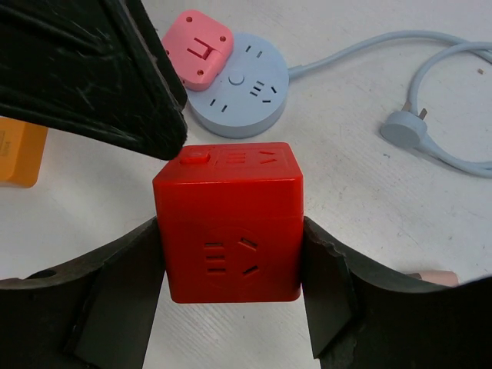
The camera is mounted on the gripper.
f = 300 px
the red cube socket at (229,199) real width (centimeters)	5.6
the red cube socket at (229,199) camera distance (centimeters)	11.4
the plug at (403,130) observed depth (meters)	0.272
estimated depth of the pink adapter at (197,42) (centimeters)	27.3
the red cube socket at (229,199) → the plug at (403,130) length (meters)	0.225
